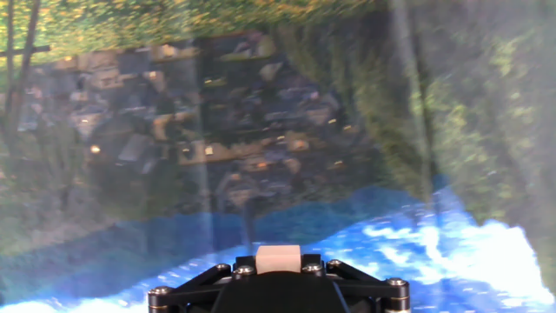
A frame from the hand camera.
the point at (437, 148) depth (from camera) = 14.1 inches.
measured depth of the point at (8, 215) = 14.7 inches.
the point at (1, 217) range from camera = 14.7 inches.
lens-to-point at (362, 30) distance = 14.2 inches.
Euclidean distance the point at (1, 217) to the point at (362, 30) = 15.1 inches.
